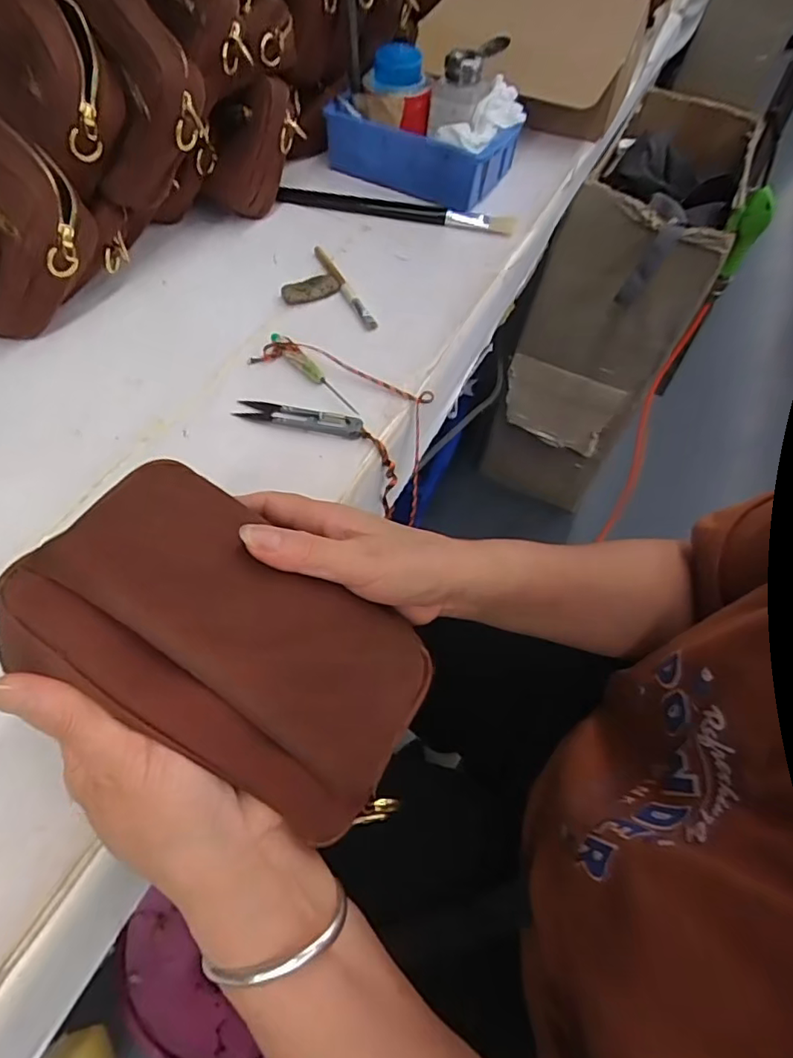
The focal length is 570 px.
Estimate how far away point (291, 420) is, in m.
0.443
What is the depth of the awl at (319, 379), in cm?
46.9
